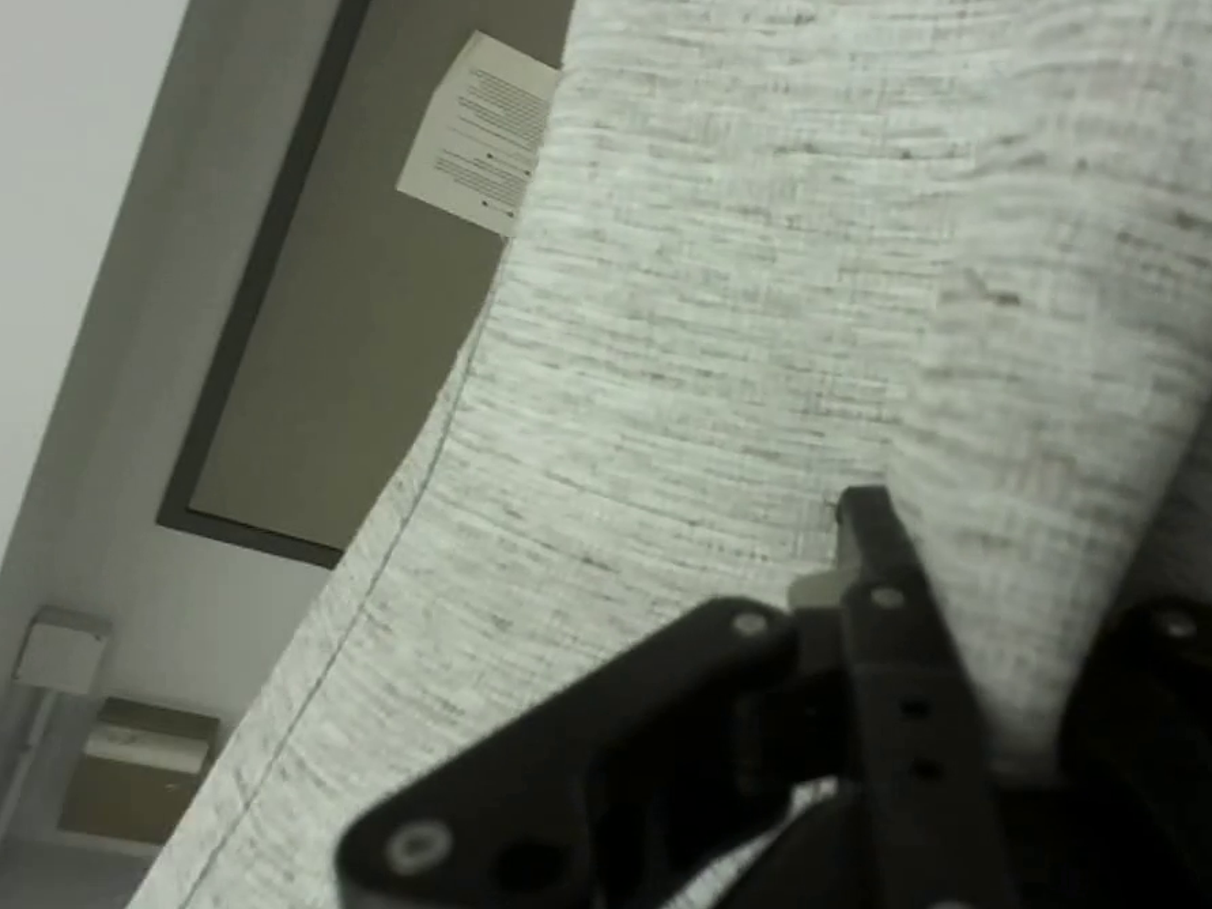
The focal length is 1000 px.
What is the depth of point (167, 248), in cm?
155.5
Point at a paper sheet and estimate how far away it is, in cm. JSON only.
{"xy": [482, 127], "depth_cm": 164.2}
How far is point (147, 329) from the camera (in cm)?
157.7
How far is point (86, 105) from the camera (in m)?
1.168
